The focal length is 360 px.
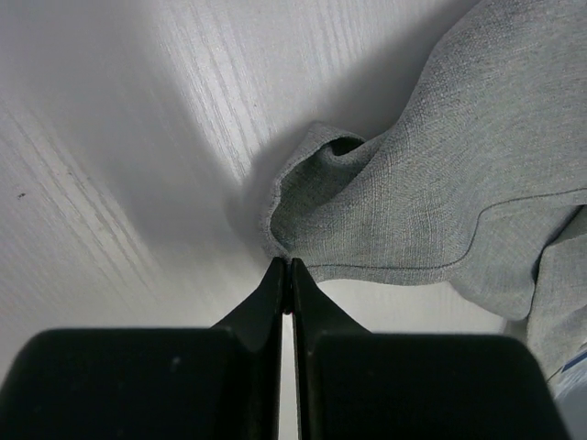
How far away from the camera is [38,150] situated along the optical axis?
11.1 cm

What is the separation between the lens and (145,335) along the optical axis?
0.111ft

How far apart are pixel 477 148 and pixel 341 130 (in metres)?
0.068

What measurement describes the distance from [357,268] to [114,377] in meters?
0.128

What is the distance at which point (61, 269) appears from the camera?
0.428 feet

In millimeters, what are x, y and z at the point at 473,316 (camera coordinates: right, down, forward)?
(129, 68, 256)

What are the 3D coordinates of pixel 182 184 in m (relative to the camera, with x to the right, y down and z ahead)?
(-0.041, -0.014, 0.133)

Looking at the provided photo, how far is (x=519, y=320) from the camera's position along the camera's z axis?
27.3 centimetres

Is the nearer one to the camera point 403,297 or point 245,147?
point 245,147

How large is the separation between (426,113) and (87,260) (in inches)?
5.31

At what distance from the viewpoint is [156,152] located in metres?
0.125

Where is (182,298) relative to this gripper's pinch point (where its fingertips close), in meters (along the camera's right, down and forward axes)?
(-0.046, 0.015, 0.007)

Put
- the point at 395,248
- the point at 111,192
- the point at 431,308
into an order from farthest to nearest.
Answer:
the point at 431,308 > the point at 395,248 > the point at 111,192

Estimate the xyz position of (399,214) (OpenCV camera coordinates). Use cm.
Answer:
(4.1, -0.3, 14.1)

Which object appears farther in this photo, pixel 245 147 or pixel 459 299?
pixel 459 299

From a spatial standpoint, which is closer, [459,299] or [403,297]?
[403,297]

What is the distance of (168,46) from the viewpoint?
111 millimetres

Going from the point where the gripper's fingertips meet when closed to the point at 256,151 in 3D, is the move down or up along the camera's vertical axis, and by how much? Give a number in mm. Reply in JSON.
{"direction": "up", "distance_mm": 45}

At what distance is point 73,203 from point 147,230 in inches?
1.03

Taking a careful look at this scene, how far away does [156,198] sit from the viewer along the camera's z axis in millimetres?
132

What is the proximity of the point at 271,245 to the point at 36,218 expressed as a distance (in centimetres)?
8.2

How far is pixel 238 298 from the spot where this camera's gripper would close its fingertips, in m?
0.034

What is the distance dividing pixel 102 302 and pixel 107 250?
0.024 meters

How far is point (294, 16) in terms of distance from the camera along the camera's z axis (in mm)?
121

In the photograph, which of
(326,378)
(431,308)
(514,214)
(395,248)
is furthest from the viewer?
(431,308)

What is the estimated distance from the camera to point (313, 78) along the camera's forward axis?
133 mm

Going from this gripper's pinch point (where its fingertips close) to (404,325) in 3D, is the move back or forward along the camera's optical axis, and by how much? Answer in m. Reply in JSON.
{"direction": "forward", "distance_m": 0.079}
